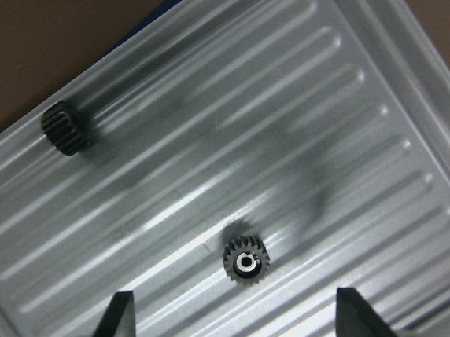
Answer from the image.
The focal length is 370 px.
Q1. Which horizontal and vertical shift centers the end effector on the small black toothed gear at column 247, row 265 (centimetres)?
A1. 0.8 right, then 1.0 up

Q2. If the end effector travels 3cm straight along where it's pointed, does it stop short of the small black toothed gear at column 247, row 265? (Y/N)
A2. N

